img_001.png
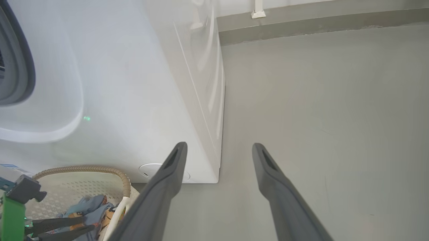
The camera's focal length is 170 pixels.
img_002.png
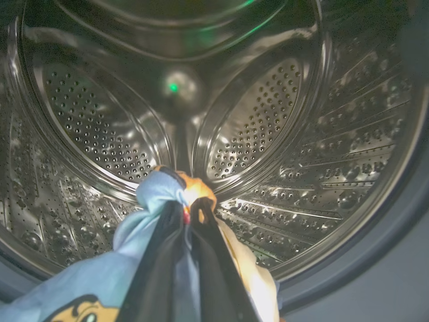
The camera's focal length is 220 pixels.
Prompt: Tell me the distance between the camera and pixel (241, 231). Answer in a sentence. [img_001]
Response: Pixel (241, 231) has a depth from the camera of 31.4 centimeters.

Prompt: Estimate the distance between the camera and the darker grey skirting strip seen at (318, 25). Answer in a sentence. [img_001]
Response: The distance between the lens and the darker grey skirting strip seen at (318, 25) is 70.9 centimeters.

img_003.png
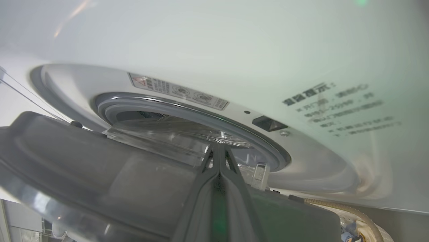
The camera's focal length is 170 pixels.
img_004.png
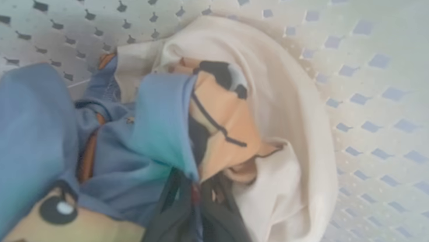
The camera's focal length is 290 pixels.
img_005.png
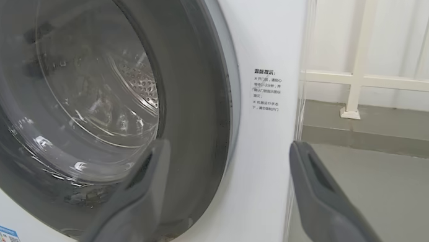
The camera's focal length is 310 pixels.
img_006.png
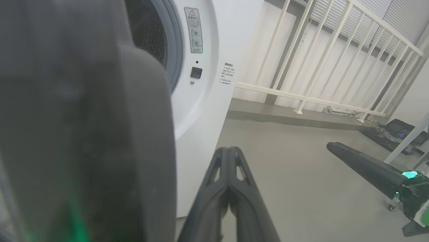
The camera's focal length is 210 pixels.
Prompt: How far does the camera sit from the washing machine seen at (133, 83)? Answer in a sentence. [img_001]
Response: The z-distance from the camera to the washing machine seen at (133, 83) is 16.2 centimeters.

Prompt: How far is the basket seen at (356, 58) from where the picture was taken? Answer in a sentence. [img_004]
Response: The basket seen at (356, 58) appears at a camera distance of 10.2 centimeters.

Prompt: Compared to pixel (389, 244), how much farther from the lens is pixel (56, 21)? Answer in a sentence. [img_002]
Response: The additional distance from the camera to pixel (56, 21), beyond pixel (389, 244), is 6.5 centimeters.

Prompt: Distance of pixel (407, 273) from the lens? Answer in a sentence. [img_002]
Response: The depth of pixel (407, 273) is 15.5 centimeters.

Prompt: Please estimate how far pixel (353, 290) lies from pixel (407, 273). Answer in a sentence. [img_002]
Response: Measured in 3D, the distance from pixel (353, 290) to pixel (407, 273) is 4.3 centimeters.

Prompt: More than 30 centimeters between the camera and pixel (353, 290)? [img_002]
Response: no

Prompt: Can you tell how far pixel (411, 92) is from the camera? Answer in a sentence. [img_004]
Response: Pixel (411, 92) has a depth from the camera of 9.4 centimeters.

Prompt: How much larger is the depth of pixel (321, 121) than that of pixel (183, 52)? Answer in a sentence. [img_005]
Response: The camera's distance to pixel (321, 121) is greater than its distance to pixel (183, 52) by 79.5 centimeters.

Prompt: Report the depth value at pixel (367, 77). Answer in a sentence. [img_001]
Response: Pixel (367, 77) sits 51.9 centimeters from the camera.

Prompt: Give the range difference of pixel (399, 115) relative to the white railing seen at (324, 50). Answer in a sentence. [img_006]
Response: The camera's distance to pixel (399, 115) is greater than its distance to the white railing seen at (324, 50) by 52.4 centimeters.

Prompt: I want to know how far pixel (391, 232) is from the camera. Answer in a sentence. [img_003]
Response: Pixel (391, 232) sits 25.2 centimeters from the camera.

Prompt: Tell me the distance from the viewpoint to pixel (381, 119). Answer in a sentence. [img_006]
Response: The estimated depth of pixel (381, 119) from the camera is 196.3 centimeters.

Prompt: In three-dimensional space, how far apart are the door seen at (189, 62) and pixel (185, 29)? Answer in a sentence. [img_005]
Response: The door seen at (189, 62) and pixel (185, 29) are 3.0 centimeters apart.

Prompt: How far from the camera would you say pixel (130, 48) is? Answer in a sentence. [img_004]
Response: The image puts pixel (130, 48) at a depth of 12.1 centimeters.

